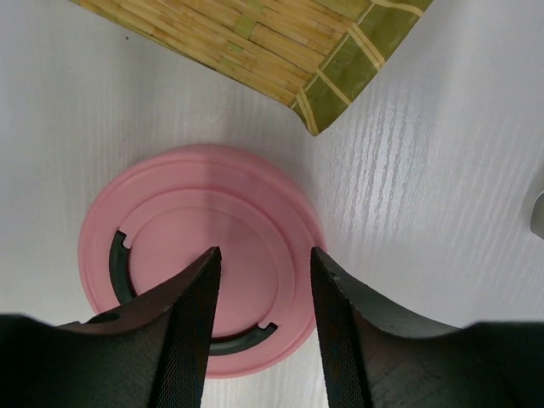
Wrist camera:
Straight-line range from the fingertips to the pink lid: 3.9 cm.
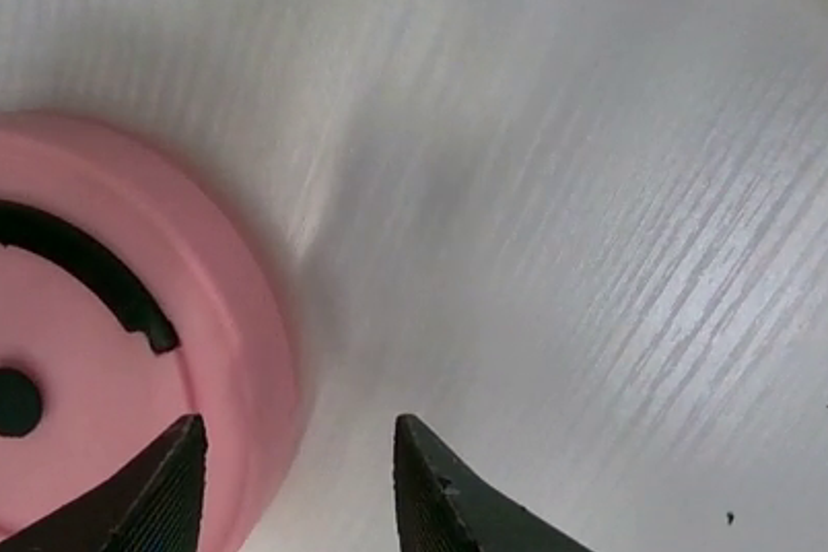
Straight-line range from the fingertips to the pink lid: 5.9 cm.
